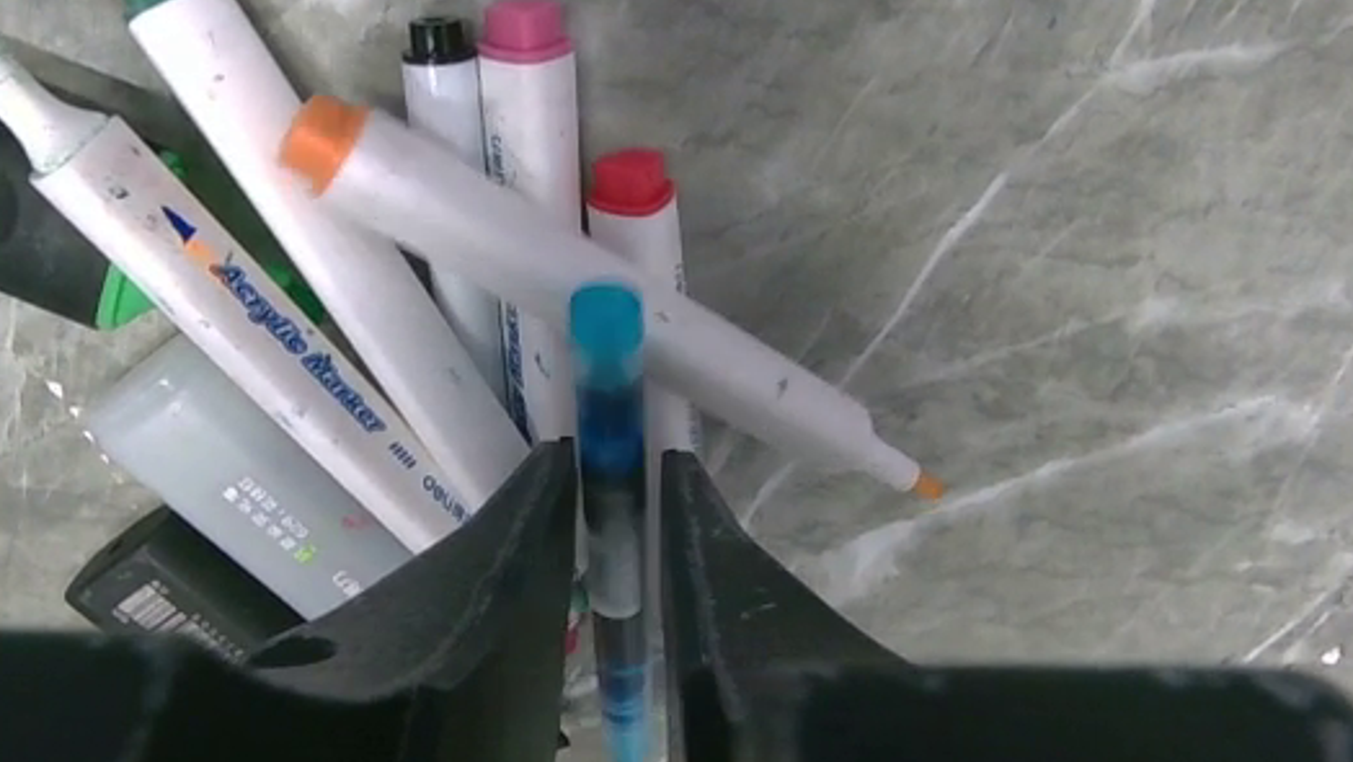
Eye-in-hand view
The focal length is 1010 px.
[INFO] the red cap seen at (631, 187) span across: 1.2 centimetres
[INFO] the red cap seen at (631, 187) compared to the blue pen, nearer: the blue pen
